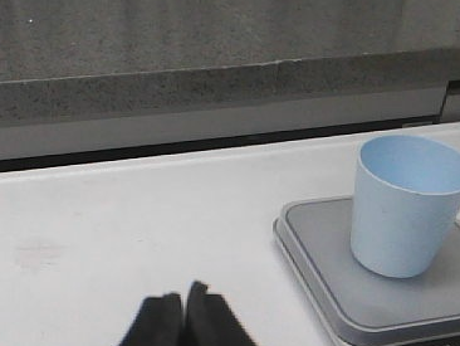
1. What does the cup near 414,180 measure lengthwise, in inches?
4.0 inches.
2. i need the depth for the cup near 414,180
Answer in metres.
0.452 metres.
